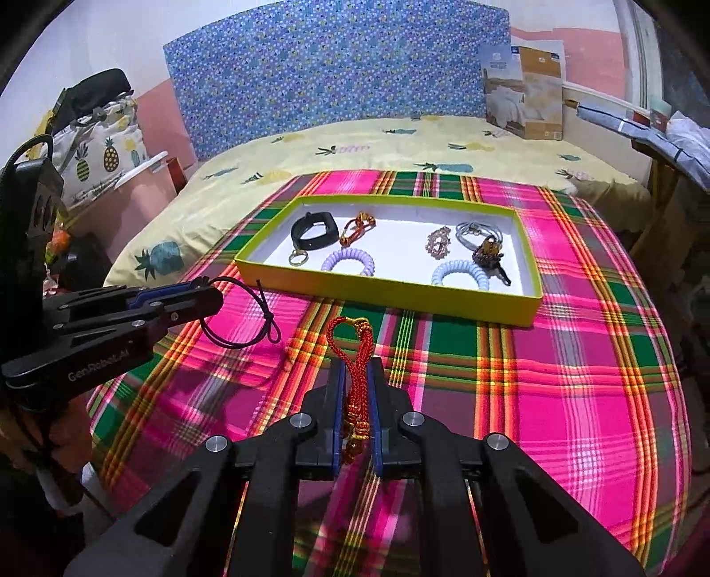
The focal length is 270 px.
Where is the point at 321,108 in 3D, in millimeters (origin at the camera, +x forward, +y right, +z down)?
(1184, -167, -1000)

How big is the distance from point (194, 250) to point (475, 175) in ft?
2.391

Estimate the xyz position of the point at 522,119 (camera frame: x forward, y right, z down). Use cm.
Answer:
(93.6, 83.9, -88.3)

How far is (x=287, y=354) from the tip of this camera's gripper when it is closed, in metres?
0.092

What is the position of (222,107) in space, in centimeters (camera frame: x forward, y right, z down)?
(107.8, -70.5, -102.6)

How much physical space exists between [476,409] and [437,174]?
1.325 feet

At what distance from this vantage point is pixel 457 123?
114.1 centimetres

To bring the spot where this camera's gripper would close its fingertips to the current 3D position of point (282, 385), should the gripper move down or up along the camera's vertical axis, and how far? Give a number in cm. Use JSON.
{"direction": "down", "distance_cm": 2.7}

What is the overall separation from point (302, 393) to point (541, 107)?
5.121 feet

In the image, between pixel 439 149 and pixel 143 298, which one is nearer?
pixel 143 298

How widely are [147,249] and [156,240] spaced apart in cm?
3.9

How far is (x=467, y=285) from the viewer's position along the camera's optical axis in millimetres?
230

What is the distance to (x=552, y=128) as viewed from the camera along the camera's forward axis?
930 millimetres

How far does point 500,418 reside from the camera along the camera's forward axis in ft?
0.475

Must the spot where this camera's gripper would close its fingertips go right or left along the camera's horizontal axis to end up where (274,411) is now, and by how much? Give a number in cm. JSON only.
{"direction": "left", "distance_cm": 5.5}

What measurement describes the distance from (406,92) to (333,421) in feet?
5.243

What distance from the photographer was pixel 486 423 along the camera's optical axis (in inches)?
5.72

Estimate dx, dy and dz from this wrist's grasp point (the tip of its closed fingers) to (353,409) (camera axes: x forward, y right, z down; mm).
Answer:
(-19, -1, 11)

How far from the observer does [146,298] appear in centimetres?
13.4

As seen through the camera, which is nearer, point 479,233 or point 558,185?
point 479,233

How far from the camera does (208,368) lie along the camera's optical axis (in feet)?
0.664

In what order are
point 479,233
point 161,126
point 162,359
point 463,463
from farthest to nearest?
1. point 161,126
2. point 479,233
3. point 162,359
4. point 463,463

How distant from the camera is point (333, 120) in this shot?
48.79 inches

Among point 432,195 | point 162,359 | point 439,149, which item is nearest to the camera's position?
point 162,359

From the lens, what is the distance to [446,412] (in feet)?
0.513

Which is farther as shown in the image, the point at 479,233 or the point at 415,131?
the point at 415,131

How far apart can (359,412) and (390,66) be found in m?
1.580
